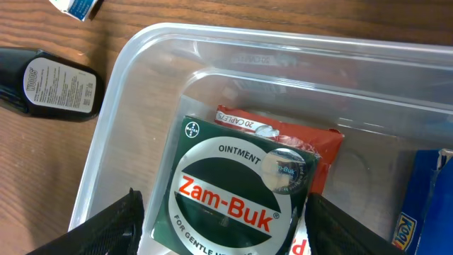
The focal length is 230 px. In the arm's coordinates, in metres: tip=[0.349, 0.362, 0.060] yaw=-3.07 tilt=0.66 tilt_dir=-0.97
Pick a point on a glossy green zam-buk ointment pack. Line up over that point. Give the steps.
Glossy green zam-buk ointment pack: pixel (233, 198)
Going straight down, the gripper lands at: (225, 209)
Gap right in the image ≈ 0.004 m
Gap up in the image ≈ 0.005 m
Image right, in the arm's axes = (cos(yaw), sin(yaw)) = (cos(-3.07), sin(-3.07)) = (-0.997, -0.072)
Image up, in the arm's axes = (-sin(yaw), cos(yaw)) = (0.072, -0.997)
Move = gap right * image right + gap up * image up = 0.004 * (-0.997, -0.072) + 0.005 * (0.072, -0.997) = (-0.004, -0.005) m
New position = tip + move = (0.349, 0.362) + (-0.004, -0.005) = (0.345, 0.357) m
Length of the move = sqrt((-0.004)^2 + (-0.005)^2) = 0.006 m
Lined up already (within 0.02 m)? 0.006 < 0.02, so yes
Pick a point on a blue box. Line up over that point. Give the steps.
Blue box: pixel (425, 205)
Going straight down, the gripper lands at: (225, 209)
Gap right in the image ≈ 0.083 m
Gap up in the image ≈ 0.000 m
Image right, in the arm's axes = (cos(yaw), sin(yaw)) = (cos(-3.07), sin(-3.07)) = (-0.997, -0.072)
Image up, in the arm's axes = (-sin(yaw), cos(yaw)) = (0.072, -0.997)
Move = gap right * image right + gap up * image up = 0.083 * (-0.997, -0.072) + 0.000 * (0.072, -0.997) = (-0.083, -0.006) m
New position = tip + move = (0.349, 0.362) + (-0.083, -0.006) = (0.266, 0.356) m
Length of the move = sqrt((-0.083)^2 + (-0.006)^2) = 0.083 m
Lined up already (within 0.02 m)? 0.083 >= 0.02, so no
